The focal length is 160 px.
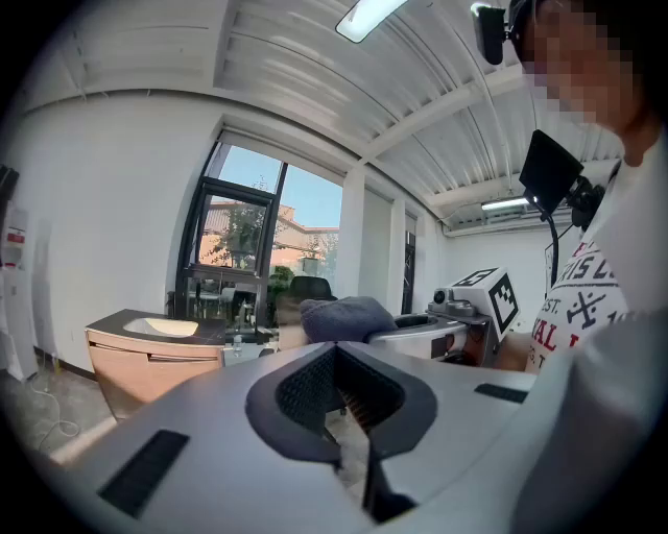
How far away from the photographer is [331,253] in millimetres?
2086

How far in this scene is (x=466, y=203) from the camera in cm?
260.6

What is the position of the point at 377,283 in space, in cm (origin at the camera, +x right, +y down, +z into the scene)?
(63.9, 25.5, 236.6)

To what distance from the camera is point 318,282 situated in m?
1.34

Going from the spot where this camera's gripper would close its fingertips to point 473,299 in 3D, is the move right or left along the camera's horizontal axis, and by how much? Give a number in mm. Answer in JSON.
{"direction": "right", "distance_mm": 152}

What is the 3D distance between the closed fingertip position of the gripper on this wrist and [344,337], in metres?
0.04

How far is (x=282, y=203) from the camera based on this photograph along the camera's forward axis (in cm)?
172.9

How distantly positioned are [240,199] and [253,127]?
842 millimetres

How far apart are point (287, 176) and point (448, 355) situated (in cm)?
215.9

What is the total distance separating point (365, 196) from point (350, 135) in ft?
3.00

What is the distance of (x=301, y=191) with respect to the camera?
1882 millimetres

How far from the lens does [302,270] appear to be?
6.111 feet

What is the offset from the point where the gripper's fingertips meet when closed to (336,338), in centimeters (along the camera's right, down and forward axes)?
(-0.7, 1.5, 3.3)

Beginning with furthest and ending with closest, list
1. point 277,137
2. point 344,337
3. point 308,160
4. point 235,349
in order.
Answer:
point 308,160, point 277,137, point 235,349, point 344,337

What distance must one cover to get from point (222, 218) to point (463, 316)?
6.148ft

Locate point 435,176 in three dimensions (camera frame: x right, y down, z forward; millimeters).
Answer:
(1763, -1585, 2293)

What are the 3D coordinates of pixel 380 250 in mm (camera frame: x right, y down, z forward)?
(711, -249, 2443)

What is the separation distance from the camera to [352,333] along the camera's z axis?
147 mm

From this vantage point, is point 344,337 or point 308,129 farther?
point 308,129

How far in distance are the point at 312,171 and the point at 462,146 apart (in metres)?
2.13

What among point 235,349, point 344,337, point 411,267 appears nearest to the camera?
point 344,337

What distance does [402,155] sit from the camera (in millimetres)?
1997

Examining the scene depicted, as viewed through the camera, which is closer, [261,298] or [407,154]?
[261,298]

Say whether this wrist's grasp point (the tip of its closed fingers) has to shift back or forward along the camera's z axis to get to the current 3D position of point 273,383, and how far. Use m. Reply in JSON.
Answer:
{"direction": "back", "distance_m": 0.052}

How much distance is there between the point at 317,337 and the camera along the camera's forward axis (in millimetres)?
142

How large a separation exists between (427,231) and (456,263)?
45.57 inches
